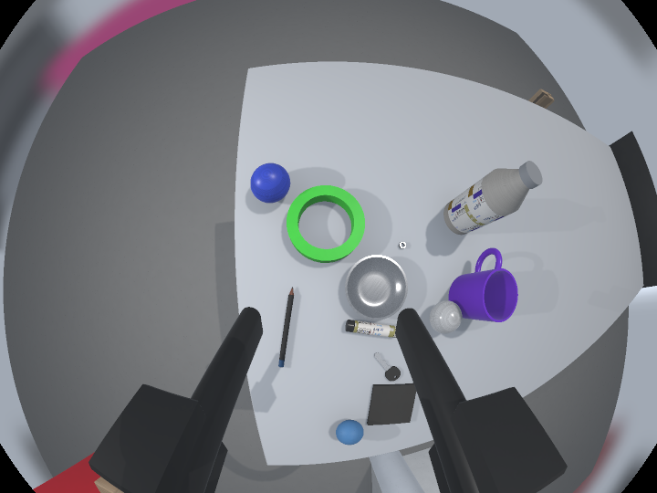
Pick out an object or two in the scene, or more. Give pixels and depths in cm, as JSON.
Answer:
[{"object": "marker", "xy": [370, 329], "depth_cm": 30.0}, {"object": "ball", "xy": [270, 183], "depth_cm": 29.2}, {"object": "bowl", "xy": [376, 287], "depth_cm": 32.4}, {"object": "pen", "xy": [286, 329], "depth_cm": 30.3}, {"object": "key", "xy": [389, 369], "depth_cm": 30.3}]

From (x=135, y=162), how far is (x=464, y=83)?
2.012m

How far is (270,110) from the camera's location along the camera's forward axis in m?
0.376

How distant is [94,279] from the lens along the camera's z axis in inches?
44.19

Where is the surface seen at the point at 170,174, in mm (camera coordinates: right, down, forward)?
(-1059, -479, 1302)

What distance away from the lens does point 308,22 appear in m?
1.719

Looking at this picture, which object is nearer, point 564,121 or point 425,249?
point 425,249

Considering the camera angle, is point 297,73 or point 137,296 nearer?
point 297,73

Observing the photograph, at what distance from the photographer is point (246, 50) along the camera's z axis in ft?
5.169

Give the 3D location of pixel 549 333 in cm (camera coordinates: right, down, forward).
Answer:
(47.4, 18.6, 32.8)

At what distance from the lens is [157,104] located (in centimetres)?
142.0

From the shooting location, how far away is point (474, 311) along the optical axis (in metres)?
0.270

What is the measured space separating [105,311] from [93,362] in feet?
1.566

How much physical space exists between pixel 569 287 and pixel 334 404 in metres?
0.584

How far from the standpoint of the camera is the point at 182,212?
49.60 inches

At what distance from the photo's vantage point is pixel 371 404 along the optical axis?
0.944 ft

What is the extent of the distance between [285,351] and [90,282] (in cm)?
188.3
